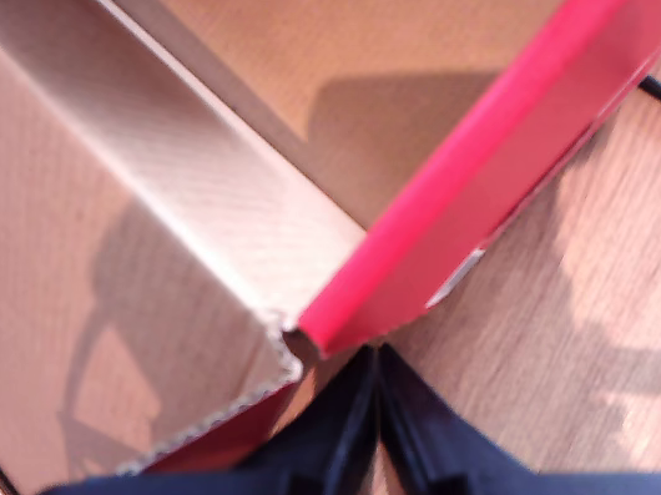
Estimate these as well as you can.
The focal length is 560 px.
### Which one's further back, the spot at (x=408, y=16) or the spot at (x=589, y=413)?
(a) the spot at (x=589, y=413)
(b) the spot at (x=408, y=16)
(b)

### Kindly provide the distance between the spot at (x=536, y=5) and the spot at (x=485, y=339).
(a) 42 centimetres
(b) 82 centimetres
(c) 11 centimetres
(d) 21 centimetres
(c)

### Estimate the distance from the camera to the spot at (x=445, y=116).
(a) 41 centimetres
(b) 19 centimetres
(b)

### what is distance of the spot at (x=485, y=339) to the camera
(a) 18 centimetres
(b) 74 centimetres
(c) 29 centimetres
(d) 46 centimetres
(a)

